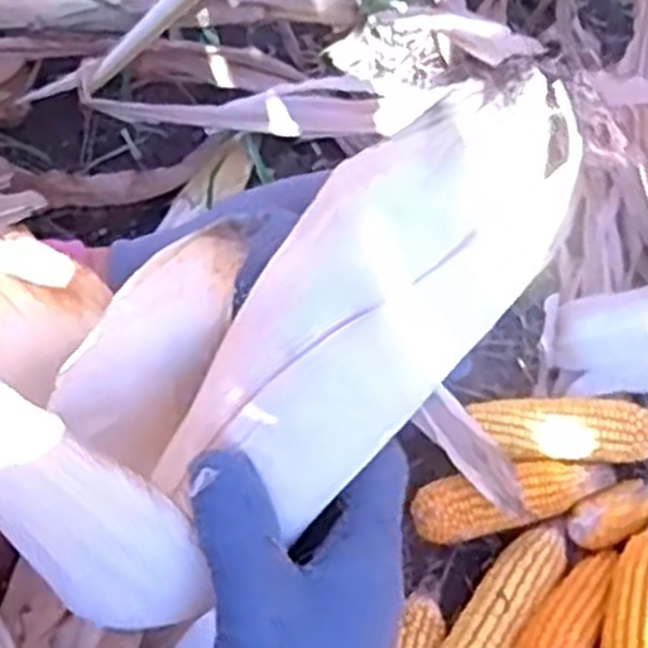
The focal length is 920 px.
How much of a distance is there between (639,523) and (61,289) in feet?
1.849

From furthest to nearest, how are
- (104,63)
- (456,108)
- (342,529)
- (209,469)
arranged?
1. (104,63)
2. (342,529)
3. (209,469)
4. (456,108)

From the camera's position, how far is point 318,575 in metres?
0.321

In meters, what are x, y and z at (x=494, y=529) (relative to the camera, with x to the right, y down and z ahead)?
(0.128, 0.154, 0.722)

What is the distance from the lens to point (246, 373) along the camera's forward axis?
30.5 cm

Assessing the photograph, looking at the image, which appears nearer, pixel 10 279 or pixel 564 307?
pixel 10 279

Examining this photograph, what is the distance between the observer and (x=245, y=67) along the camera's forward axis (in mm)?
834

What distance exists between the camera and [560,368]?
2.578ft

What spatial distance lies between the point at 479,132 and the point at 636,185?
595 mm

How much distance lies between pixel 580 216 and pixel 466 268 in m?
0.597

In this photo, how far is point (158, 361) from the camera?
327 millimetres

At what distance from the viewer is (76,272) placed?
0.298m

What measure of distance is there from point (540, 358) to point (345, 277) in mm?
546

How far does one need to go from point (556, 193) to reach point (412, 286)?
49 mm

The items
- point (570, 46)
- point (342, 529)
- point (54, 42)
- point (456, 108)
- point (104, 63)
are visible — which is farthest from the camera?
point (570, 46)

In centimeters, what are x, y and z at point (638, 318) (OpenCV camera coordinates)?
(25.5, -0.5, 76.3)

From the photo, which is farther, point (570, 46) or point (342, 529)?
point (570, 46)

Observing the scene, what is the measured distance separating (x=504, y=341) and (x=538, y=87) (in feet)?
1.854

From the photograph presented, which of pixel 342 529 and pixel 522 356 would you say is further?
pixel 522 356

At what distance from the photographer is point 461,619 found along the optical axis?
0.694 meters

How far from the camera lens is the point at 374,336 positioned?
0.284 m

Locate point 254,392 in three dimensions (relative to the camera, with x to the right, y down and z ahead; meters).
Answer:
(-0.023, 0.022, 0.301)

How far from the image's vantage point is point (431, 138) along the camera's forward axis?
10.68 inches
